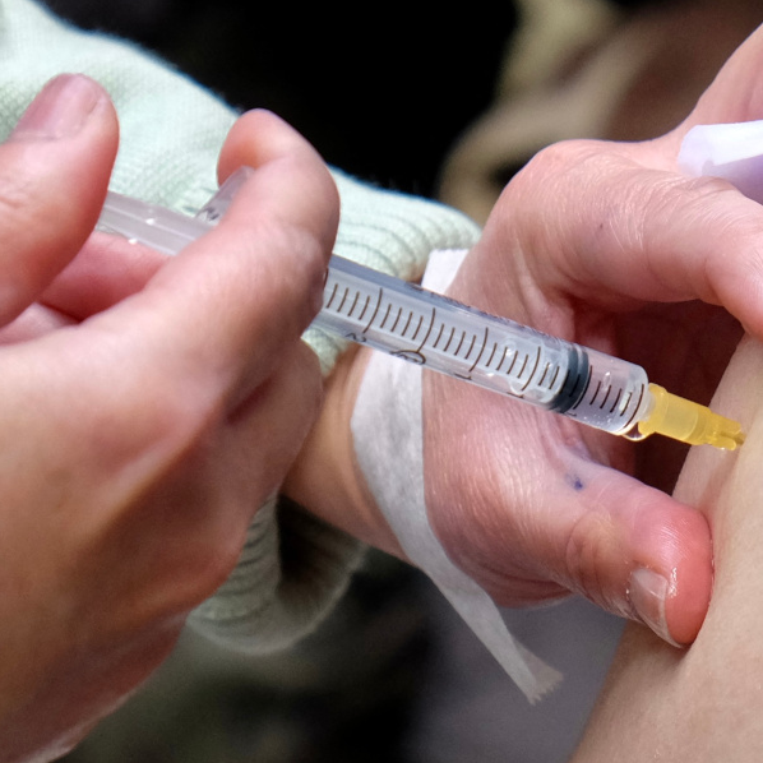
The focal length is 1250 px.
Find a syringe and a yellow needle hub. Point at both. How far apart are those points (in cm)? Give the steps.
Syringe: at (461, 337), depth ≈ 17.6 cm
Yellow needle hub: at (687, 421), depth ≈ 16.9 cm
Difference across the image ≈ 3.3 cm
Depth difference = 17.6 − 16.9 = 0.7 cm
Total distance = √(difference across the image² + depth difference²) = √(3.3² + 0.7²) = 3.4 cm
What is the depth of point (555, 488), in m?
0.195
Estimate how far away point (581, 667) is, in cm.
25.9
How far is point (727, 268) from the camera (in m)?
0.166
